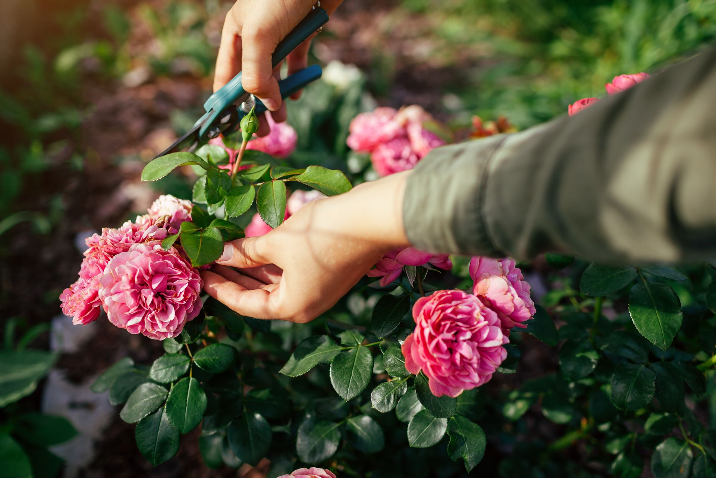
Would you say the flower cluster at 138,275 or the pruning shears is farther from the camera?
the pruning shears

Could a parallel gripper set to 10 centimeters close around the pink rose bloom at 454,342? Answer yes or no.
yes

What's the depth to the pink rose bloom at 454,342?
~35.2 centimeters

